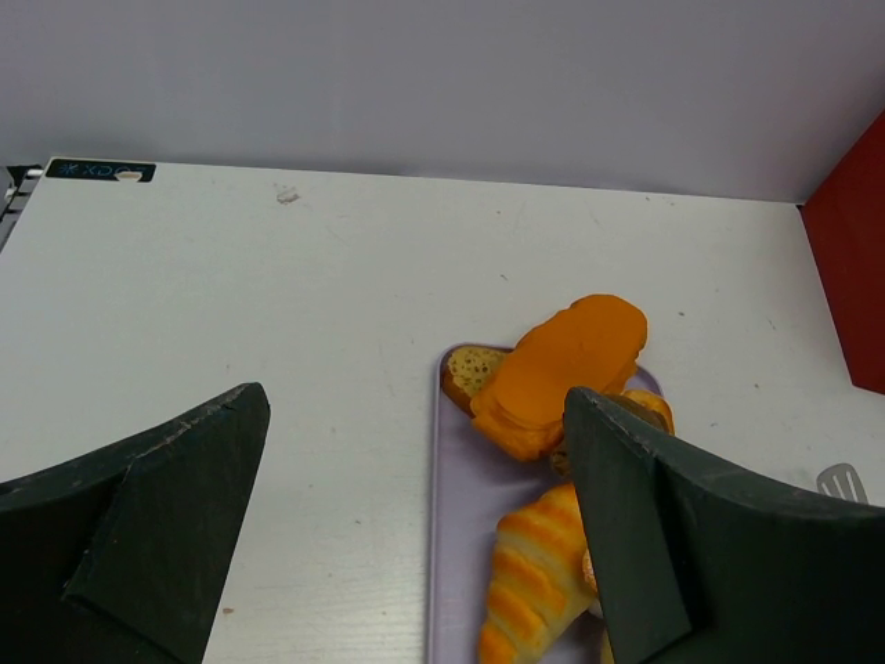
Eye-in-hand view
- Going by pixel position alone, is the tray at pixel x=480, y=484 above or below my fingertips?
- Below
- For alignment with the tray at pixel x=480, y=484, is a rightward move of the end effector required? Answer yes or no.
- Yes
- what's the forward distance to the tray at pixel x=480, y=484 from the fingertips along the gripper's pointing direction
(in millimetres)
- 108 mm
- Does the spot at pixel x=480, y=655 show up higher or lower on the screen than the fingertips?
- Lower
